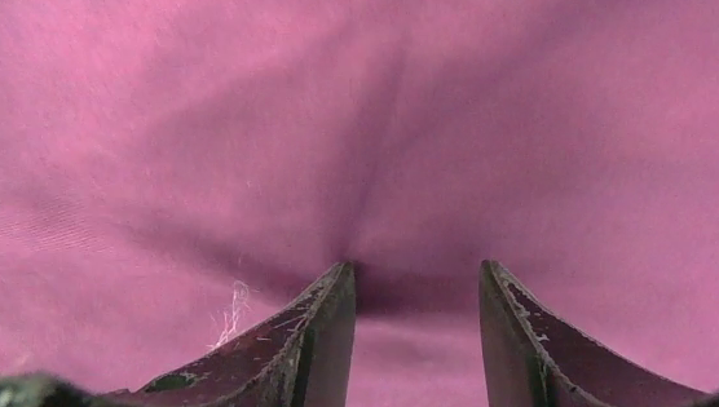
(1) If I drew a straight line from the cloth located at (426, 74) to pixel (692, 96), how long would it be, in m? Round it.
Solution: Around 0.06 m.
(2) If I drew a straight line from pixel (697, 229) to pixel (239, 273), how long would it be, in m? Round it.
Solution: Around 0.13 m.
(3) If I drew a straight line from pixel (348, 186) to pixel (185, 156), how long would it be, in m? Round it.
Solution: Around 0.04 m.
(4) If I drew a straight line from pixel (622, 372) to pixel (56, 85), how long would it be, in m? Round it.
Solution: Around 0.13 m.
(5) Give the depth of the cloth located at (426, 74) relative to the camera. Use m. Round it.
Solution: Around 0.12 m.
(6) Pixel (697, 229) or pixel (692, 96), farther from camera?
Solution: Pixel (697, 229).
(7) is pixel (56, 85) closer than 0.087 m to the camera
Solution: Nope.
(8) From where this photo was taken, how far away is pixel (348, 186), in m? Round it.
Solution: Around 0.14 m.
